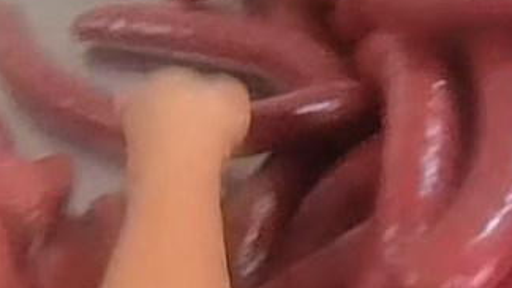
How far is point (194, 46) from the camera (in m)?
0.60
